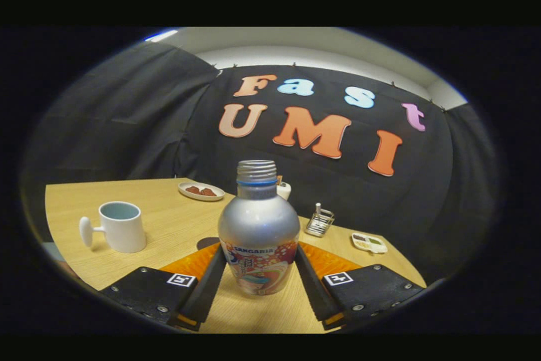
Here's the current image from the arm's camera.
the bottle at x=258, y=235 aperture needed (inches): 2.4
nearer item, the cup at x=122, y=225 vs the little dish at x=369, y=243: cup
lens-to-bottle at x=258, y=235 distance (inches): 4.0
